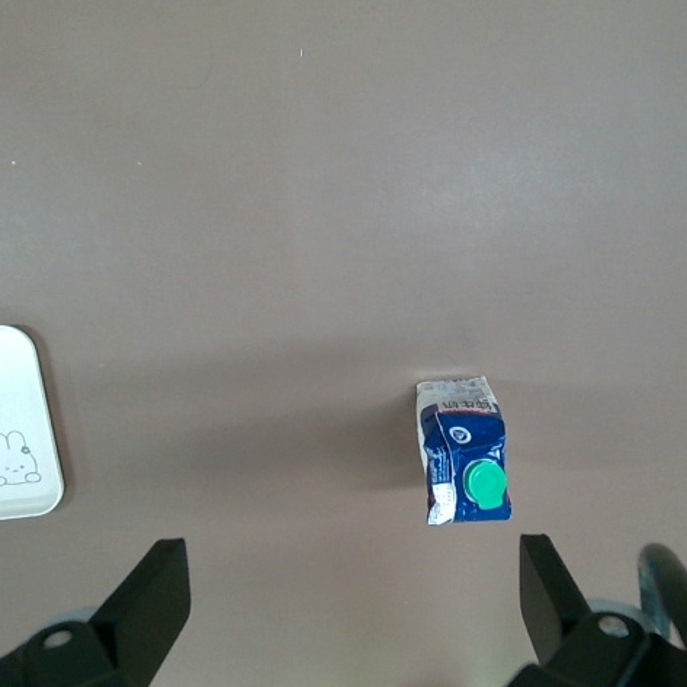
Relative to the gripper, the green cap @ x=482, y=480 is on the right.
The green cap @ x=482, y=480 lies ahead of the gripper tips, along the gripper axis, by 10.1 in.
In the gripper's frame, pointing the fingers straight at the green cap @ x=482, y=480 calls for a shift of 3.3 in to the right and 3.0 in down.
